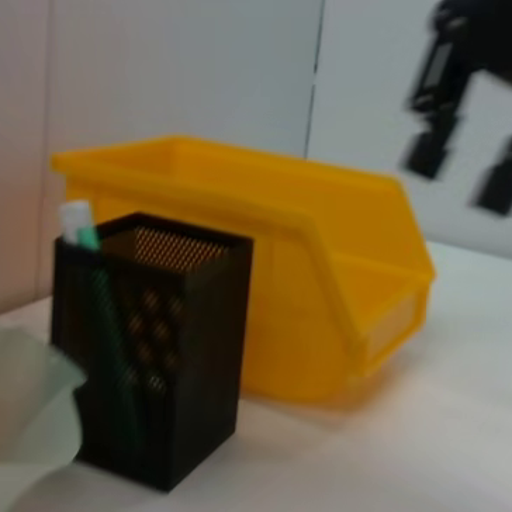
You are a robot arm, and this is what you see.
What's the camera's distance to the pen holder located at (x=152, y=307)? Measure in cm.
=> 38.6 centimeters
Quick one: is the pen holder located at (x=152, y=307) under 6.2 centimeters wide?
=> No
